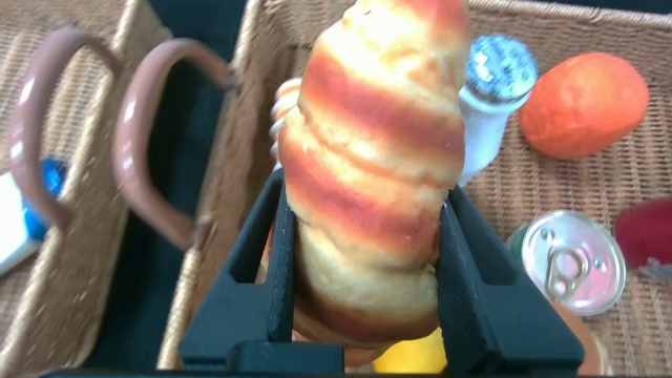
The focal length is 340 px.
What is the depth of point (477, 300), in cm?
7.6
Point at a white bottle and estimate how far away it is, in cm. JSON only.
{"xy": [488, 95], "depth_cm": 13.1}
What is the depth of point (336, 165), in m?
0.087
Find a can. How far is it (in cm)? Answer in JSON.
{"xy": [567, 263], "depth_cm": 21.9}
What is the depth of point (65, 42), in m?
0.171
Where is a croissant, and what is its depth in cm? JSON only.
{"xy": [378, 156], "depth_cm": 8.4}
